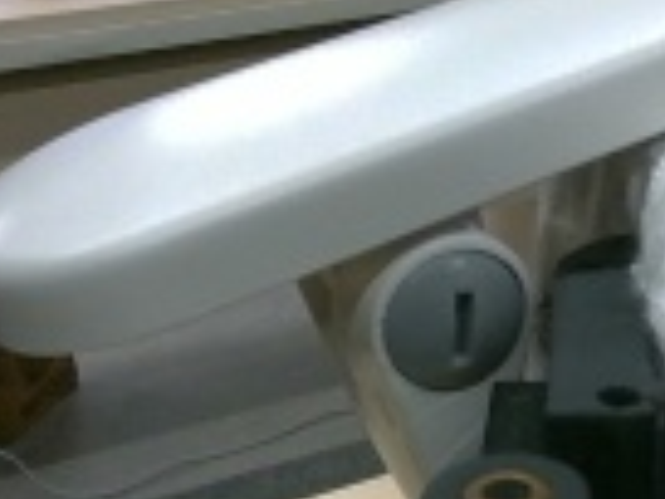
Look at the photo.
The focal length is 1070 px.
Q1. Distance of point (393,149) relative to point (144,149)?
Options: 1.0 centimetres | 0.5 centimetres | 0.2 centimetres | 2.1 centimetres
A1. 2.1 centimetres

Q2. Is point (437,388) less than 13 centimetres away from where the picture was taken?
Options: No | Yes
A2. Yes

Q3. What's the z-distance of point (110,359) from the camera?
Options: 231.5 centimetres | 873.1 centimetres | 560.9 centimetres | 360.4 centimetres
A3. 231.5 centimetres

